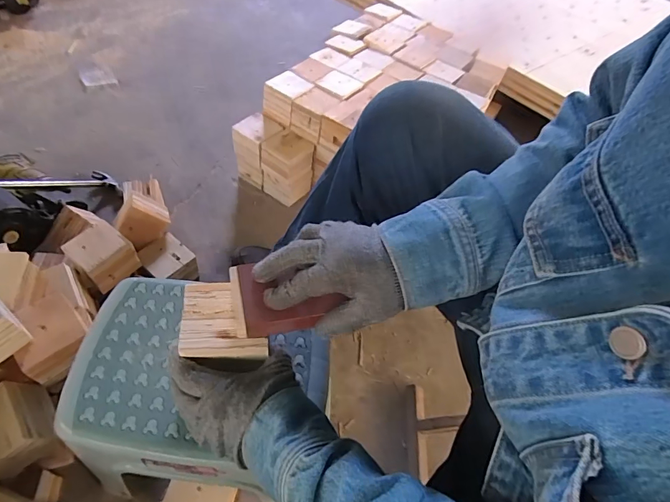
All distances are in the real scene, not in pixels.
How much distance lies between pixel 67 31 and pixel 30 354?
1.519 metres

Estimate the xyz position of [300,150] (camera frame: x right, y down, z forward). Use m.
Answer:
(-0.089, -0.247, 0.981)

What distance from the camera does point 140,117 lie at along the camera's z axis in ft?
4.105

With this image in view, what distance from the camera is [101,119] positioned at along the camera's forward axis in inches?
47.39

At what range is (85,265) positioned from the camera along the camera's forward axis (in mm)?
711

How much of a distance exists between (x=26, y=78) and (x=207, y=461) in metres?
1.455

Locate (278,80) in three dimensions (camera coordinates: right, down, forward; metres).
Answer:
(-0.145, -0.427, 0.995)

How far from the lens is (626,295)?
0.234 metres

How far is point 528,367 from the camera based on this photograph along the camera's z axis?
0.252 metres

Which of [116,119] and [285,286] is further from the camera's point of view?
[116,119]

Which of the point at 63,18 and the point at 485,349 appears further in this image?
the point at 63,18

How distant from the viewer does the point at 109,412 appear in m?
0.434

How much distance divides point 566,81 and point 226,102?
1.077 m

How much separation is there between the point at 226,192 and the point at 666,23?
0.939 meters

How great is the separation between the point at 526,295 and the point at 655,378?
103 mm

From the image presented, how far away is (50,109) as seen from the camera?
119.1cm

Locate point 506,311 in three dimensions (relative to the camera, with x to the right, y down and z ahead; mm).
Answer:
(124, 45, 305)

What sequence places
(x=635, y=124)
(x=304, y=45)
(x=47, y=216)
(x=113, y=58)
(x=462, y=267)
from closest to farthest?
1. (x=635, y=124)
2. (x=462, y=267)
3. (x=47, y=216)
4. (x=113, y=58)
5. (x=304, y=45)

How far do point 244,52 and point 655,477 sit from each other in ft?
5.473

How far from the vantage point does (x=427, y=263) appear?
0.371 meters

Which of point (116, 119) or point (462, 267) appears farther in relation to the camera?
point (116, 119)

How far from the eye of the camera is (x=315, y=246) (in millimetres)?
391

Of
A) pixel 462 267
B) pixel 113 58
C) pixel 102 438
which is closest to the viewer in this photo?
pixel 462 267
